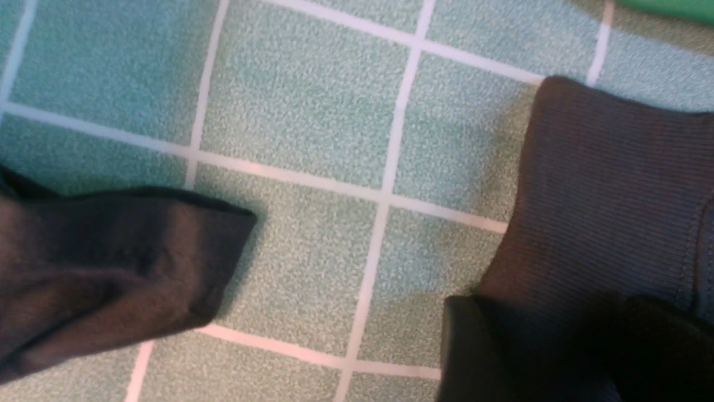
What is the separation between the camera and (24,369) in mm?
105

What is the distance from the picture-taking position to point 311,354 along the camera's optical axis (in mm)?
117

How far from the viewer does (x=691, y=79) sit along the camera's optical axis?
133 mm

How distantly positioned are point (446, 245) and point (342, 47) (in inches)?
2.14

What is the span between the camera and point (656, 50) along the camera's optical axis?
0.434ft

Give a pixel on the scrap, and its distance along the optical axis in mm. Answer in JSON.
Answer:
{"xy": [112, 268], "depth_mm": 100}

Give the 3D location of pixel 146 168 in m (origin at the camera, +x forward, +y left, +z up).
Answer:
(0.116, 0.049, 0.009)

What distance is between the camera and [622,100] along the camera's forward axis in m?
0.126

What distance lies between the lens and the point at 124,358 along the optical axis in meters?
0.113

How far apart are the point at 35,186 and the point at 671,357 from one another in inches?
5.38

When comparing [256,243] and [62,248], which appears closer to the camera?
[62,248]

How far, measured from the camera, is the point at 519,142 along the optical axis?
127mm

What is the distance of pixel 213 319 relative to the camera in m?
0.115

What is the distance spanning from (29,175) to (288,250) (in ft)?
0.195

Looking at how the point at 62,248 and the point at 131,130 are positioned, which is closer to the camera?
the point at 62,248

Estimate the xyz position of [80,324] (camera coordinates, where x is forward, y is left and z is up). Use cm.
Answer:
(10.3, 5.7, -2.4)
